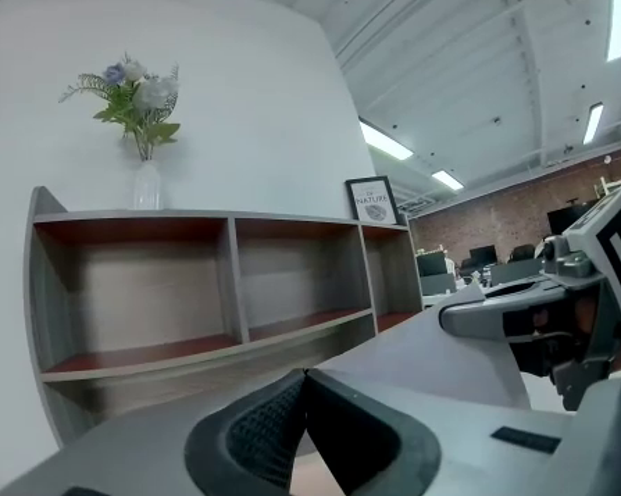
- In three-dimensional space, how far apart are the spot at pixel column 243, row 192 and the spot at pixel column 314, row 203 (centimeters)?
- 21.2 centimeters
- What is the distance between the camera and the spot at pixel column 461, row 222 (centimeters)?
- 481.0 centimeters
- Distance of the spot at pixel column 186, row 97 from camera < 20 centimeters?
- no
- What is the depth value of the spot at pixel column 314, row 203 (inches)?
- 24.2 inches
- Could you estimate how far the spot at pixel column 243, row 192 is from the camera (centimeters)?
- 49.0 centimeters
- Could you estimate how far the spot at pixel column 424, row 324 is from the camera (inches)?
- 6.4 inches
